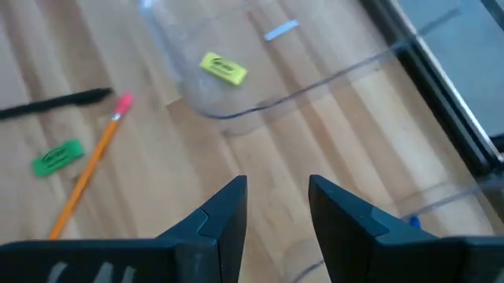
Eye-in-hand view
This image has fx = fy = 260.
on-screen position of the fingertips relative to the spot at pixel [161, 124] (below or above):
below
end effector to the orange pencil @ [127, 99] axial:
185 mm
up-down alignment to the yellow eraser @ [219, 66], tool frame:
34 mm up
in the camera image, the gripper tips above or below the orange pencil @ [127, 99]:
below
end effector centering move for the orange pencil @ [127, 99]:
156 mm to the left, 1 mm up
